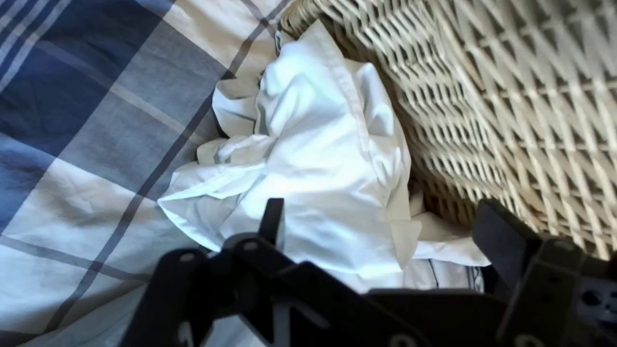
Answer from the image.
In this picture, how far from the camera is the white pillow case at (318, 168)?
313 millimetres

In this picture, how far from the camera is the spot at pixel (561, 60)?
212 millimetres

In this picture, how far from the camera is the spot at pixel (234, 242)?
119 millimetres

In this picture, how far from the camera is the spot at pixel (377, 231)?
287 millimetres

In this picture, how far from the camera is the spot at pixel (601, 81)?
202 millimetres

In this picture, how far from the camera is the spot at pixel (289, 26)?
392 millimetres

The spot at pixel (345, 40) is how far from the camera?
345 millimetres

